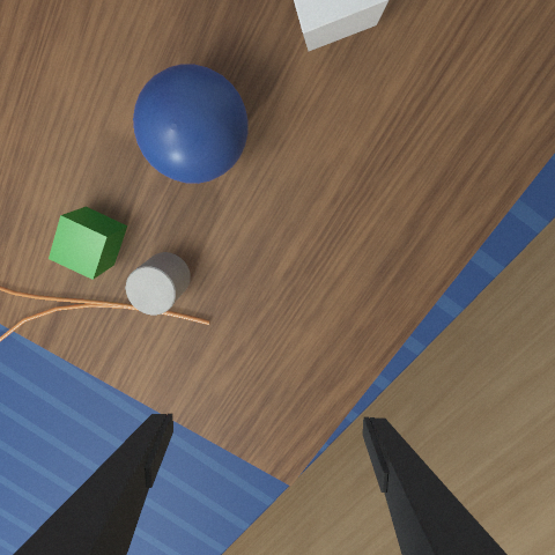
I'm trying to aim at the cylinder at (x=157, y=283) — tell me the sideways and up/down shift. (Unit: cm) Format: JSON Count right and down as positive. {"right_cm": -7.6, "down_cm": -1.4}
With depth held fixed, what translation aligns the gripper with the block at (x=87, y=242) in cm? Format: JSON Count right and down as positive. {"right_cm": -12.3, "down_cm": -4.1}
Is 10 cm more than the distance from the fingertips to the ball at (x=190, y=123)? Format: JSON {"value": false}
How far should I advance the hand so its fingertips are level with the block at (x=87, y=242) in cm? Format: JSON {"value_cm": 15.2}
Which way, and how far, should the hand shift sideways to be centered on the spot at (x=280, y=463) in cm? Format: JSON Use signs: + is right. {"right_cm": 0.8}
How far does the hand have to reach forward to get level with the spot at (x=20, y=228) in cm? Format: JSON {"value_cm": 19.3}
how far sideways is the spot at (x=20, y=228) from the tool tip
(Unit: cm) Format: JSON Use signs: + is right. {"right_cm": -19.0}
Distance the end effector must still advance to draw level with the cylinder at (x=157, y=283) in cm? Format: JSON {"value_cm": 14.7}
